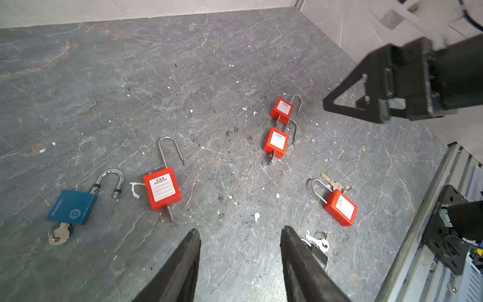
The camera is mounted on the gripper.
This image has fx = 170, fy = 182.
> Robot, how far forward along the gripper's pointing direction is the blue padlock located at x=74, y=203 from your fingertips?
9.5 cm.
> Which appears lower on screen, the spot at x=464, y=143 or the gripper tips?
The gripper tips.
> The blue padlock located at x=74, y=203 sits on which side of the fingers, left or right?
Left.
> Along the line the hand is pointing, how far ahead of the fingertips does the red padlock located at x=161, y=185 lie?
12.6 cm.
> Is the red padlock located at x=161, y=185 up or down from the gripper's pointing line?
Down.
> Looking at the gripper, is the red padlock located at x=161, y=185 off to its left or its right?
Left.
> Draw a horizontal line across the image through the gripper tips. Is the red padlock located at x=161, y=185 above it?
Yes.
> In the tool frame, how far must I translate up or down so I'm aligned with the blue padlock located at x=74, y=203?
Down by 6.8 cm.
